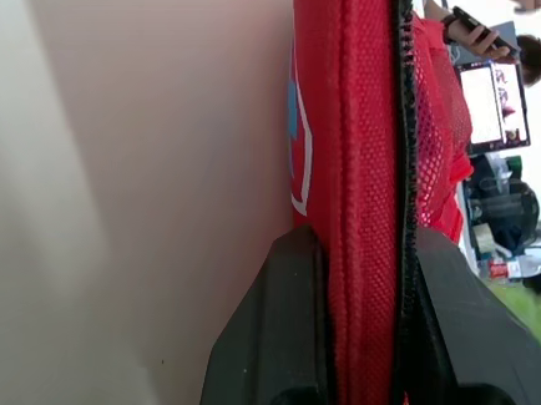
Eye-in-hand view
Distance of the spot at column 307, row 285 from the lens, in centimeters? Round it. 7 centimeters
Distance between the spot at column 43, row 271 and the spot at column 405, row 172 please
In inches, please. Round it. 2 inches
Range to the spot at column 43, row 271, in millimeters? 78 millimeters
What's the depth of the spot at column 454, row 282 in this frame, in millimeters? 64 millimeters
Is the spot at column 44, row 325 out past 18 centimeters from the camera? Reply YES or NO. NO
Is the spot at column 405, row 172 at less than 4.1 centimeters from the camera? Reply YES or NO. NO
